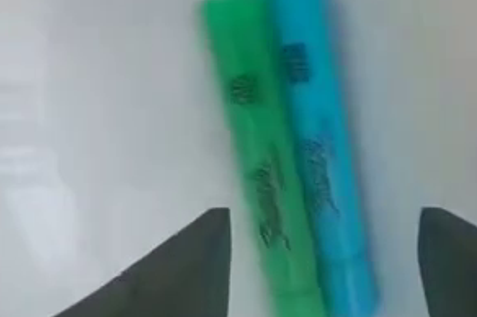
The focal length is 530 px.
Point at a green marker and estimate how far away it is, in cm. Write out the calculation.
Position in the image: (237, 12)
Edges: (244, 183), (296, 170)
Span in pixels = sqrt((296 - 244)^2 + (183 - 170)^2) = 54 px
True span ≈ 1.6 cm
Distance = focal length * true span / span in pixels = 530 * 1.6 / 54 = 15.7 cm
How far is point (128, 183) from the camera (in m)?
0.16
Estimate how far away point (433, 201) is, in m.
0.20
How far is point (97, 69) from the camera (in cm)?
15.4
